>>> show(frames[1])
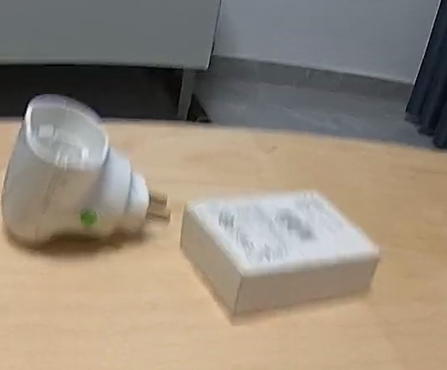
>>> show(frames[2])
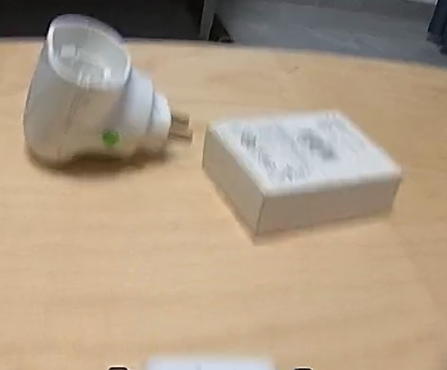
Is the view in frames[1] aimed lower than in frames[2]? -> no
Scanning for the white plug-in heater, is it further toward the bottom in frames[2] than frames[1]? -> no
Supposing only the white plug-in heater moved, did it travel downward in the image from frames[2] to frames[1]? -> yes
